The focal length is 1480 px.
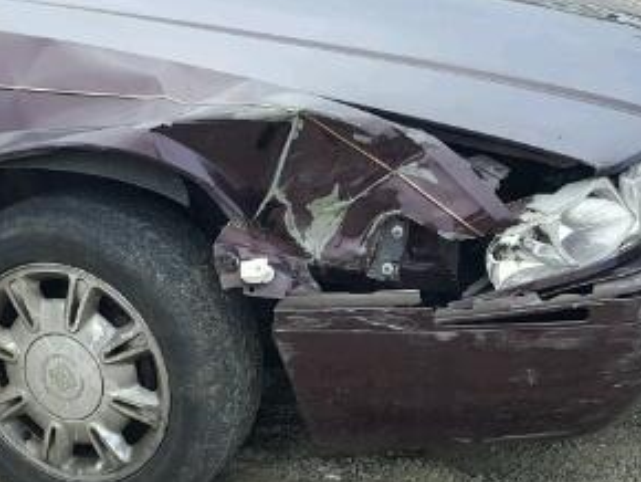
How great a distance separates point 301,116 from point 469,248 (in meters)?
0.42

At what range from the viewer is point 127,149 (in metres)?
2.97

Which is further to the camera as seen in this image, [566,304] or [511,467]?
[511,467]

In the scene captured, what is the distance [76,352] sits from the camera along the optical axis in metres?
3.14

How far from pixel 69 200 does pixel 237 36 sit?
0.51 m

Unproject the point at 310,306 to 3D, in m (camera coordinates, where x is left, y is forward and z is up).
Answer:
(0.02, 2.92, -0.13)

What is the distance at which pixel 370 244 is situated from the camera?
9.64ft

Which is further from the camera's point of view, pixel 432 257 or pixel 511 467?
pixel 511 467

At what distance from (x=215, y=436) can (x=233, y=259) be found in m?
0.41

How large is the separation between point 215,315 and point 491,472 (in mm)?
877

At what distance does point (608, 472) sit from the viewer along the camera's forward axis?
3515 millimetres

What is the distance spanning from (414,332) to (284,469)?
0.78 meters

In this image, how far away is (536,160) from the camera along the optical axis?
2.95m

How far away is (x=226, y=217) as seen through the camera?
304cm

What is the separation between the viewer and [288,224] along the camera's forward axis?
2970 millimetres

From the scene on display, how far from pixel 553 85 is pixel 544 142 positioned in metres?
0.28

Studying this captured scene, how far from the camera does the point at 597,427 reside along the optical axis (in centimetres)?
305

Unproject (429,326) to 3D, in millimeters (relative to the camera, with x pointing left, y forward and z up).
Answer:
(-211, 2895, -166)

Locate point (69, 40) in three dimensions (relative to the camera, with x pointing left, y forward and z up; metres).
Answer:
(0.53, 3.14, 0.42)

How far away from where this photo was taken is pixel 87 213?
10.2 feet
